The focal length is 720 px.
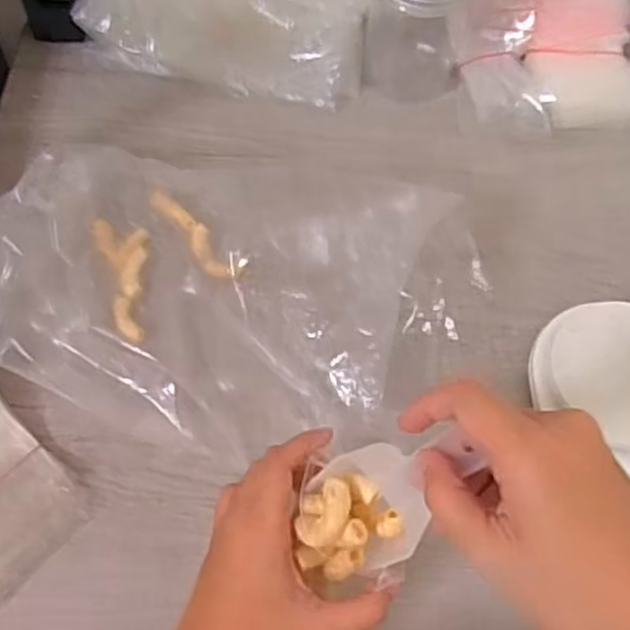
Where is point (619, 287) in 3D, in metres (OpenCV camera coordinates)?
(0.248, -0.023, 0.598)

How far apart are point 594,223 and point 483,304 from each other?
0.150m

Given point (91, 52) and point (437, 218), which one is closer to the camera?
point (437, 218)

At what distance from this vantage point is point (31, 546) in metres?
0.492

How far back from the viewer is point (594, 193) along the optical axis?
2.175 ft

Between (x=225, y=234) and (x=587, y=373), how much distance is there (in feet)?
0.975

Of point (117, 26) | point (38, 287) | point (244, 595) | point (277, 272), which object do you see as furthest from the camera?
point (117, 26)

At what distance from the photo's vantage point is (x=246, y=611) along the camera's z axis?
0.365 metres

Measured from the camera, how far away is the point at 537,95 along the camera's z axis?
2.208 ft

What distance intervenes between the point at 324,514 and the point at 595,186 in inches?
17.77

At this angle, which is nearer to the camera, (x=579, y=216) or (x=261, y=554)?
(x=261, y=554)

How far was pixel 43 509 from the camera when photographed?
49.8 centimetres

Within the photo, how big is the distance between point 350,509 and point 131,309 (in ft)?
0.909

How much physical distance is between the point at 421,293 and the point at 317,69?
10.30 inches

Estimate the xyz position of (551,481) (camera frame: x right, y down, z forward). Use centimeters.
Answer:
(7.9, 5.6, 25.0)

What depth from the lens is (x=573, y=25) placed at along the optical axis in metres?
0.693

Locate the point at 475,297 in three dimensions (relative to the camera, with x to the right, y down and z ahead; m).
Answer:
(0.129, -0.014, 0.583)

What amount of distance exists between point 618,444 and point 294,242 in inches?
11.16

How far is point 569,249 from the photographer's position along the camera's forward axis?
63.6 cm

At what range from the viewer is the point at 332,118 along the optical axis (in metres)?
0.686

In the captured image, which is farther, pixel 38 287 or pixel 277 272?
pixel 277 272

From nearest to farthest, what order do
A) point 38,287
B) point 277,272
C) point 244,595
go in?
point 244,595 < point 38,287 < point 277,272

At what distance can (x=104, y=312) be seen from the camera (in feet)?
1.855
